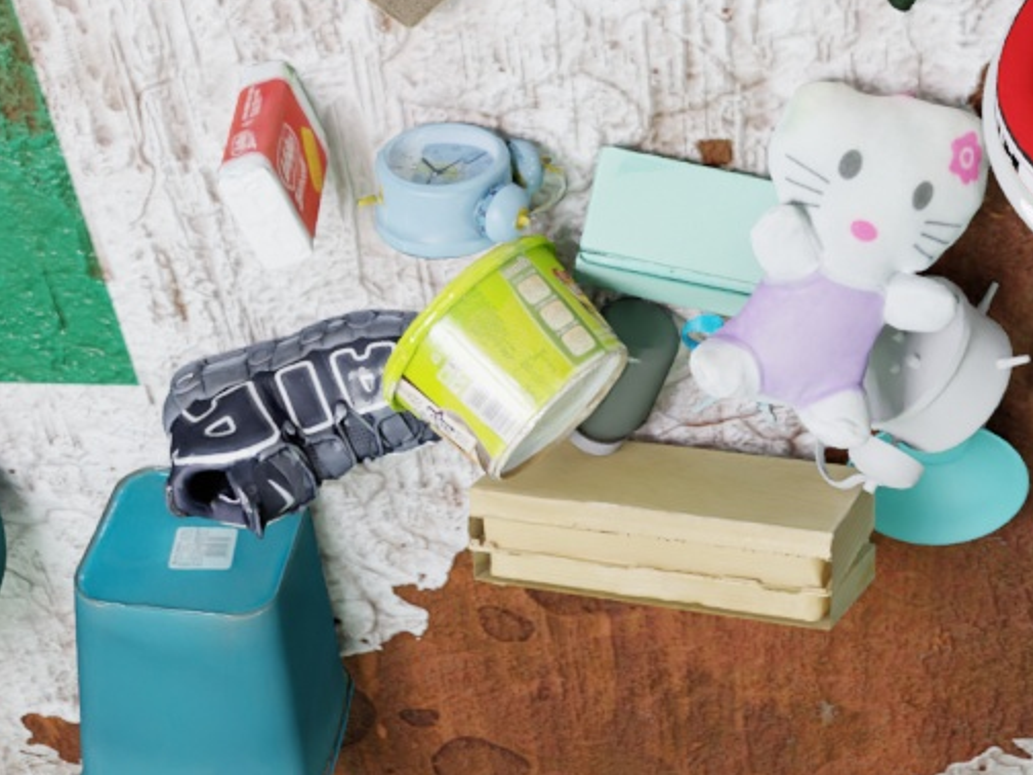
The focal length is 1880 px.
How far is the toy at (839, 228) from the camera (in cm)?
110.7
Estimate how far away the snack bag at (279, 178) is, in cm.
113.6
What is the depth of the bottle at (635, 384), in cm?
126.0
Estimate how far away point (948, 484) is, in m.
1.26
